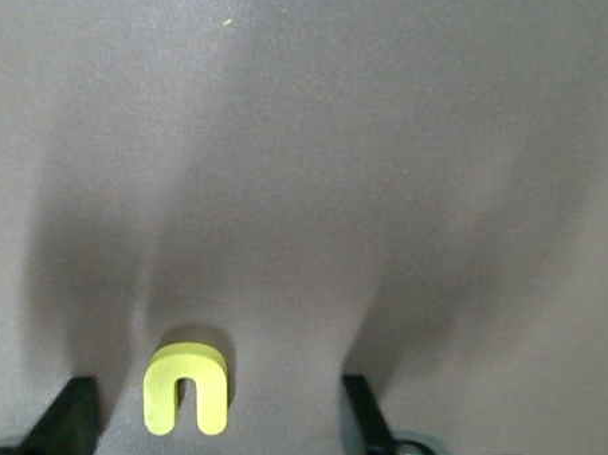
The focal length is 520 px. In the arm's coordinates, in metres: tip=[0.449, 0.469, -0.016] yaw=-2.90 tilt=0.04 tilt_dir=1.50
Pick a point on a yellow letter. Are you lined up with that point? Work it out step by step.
Yellow letter: at (197, 361)
Spot straight below the gripper: (218, 391)
Error right in the picture ≈ -0.004 m
Error up in the picture ≈ 0.022 m
Picture right, in the arm's axes = (cos(yaw), sin(yaw)) = (cos(-2.90), sin(-2.90)) = (-0.971, -0.239)
Picture up, in the arm's axes = (-sin(yaw), cos(yaw)) = (0.239, -0.971)
Move = error right × picture right + error up × picture up = -0.004 × (-0.971, -0.239) + 0.022 × (0.239, -0.971) = (0.009, -0.020) m
New position = tip + move = (0.449, 0.469) + (0.009, -0.020) = (0.458, 0.449) m
Distance to move = √(0.009² + (-0.020)²) = 0.022 m
Lined up (within 0.02 m)? 0.022 ≥ 0.02, so no
